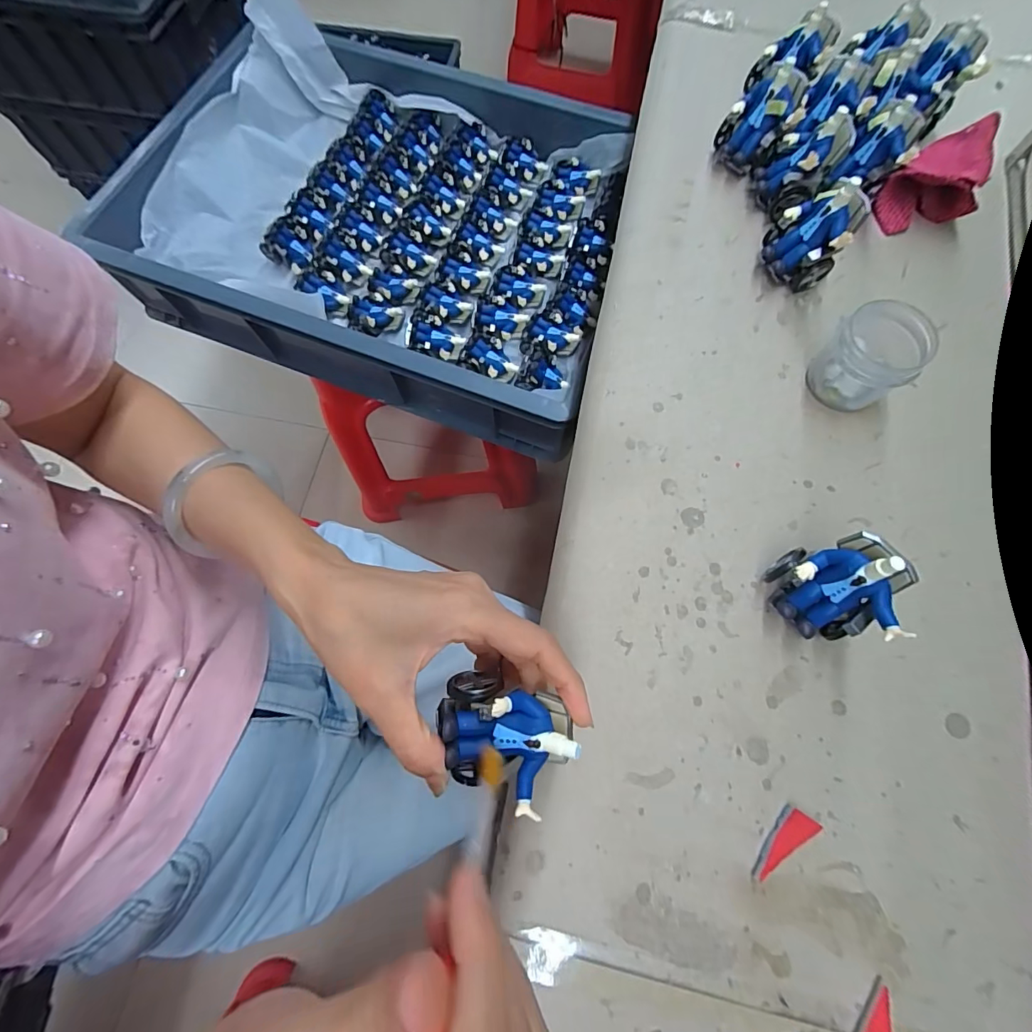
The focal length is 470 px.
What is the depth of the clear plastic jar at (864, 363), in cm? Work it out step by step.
Endpoints: (917, 309), (823, 405)
Actual size ≈ 8.6 cm
Apparent size = √((917 − 823)² + (405 − 309)²) = 134 px
Distance from the camera = focal length × actual size / apparent size = 470 × 8.6 / 134 = 30.2 cm
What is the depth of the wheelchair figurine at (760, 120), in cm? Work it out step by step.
Endpoints: (796, 68), (722, 164)
Actual size ≈ 9.3 cm
Apparent size = √((796 − 722)² + (164 − 68)²) = 121 px
Distance from the camera = focal length × actual size / apparent size = 470 × 9.3 / 121 = 36.1 cm
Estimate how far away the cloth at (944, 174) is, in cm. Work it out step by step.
Endpoints: (998, 113), (886, 235)
Actual size ≈ 12.5 cm
Apparent size = √((998 − 886)² + (235 − 113)²) = 166 px
Distance from the camera = focal length × actual size / apparent size = 470 × 12.5 / 166 = 35.4 cm
